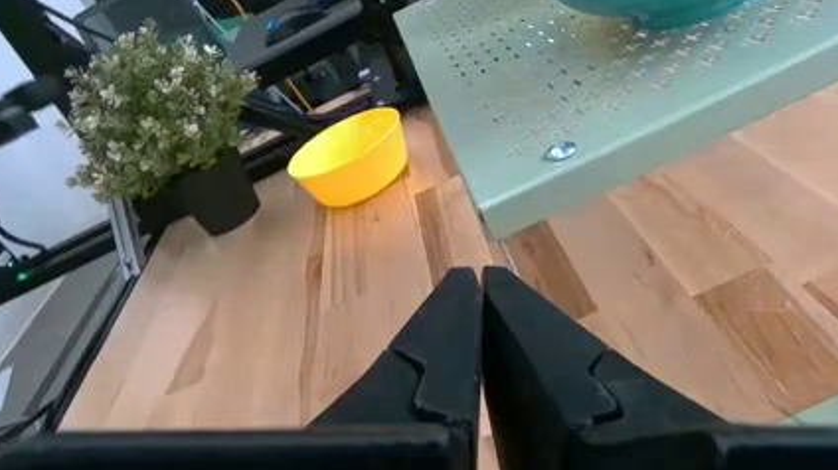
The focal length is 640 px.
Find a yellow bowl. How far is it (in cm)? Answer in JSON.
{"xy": [368, 158], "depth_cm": 58.0}
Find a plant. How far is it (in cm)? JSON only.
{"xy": [159, 93], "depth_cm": 58.8}
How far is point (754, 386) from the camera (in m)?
0.268
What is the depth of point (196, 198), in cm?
65.4
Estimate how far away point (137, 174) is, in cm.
58.4
